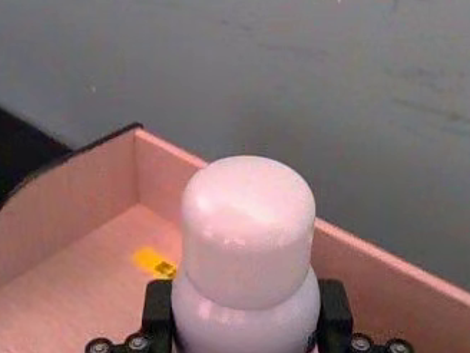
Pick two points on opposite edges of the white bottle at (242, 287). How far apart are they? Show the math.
Actual size: about 3.7 cm
Opposite edges: (173, 291), (317, 284)
Apparent size = sqrt((317 - 173)^2 + (291 - 284)^2) = 144 px
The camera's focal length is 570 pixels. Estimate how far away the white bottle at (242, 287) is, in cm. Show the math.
Distance = focal length * actual size / apparent size = 570 * 3.7 / 144 = 14.6 cm
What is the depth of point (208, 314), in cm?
13.9
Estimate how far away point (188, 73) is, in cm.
42.4
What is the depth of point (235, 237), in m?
0.13
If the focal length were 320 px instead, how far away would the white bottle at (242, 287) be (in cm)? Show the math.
Distance = focal length * actual size / apparent size = 320 * 3.7 / 144 = 8.2 cm
